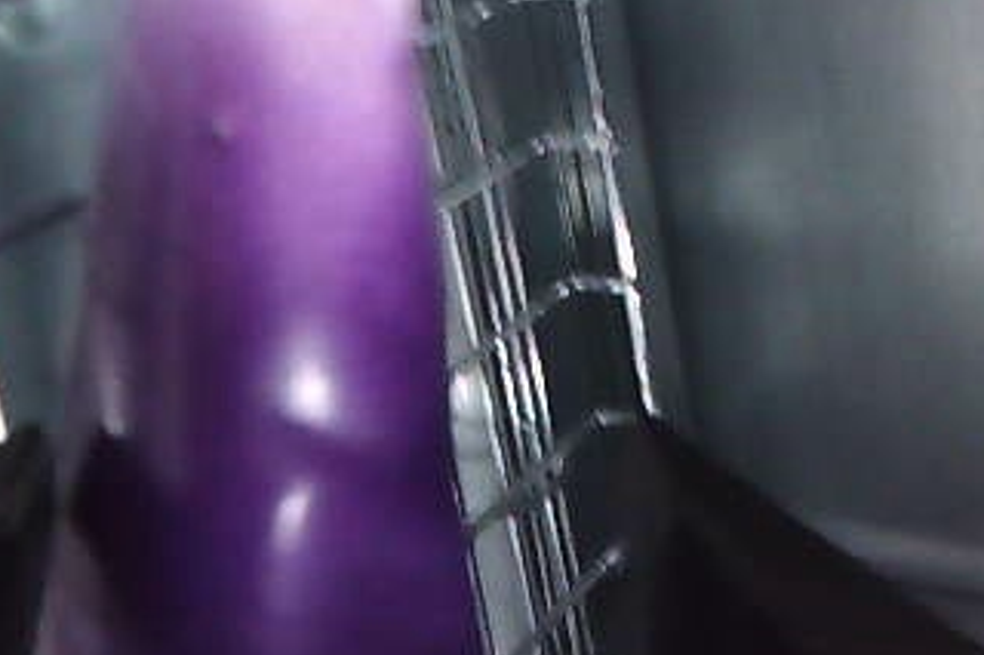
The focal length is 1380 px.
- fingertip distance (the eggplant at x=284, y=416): 0.6 inches
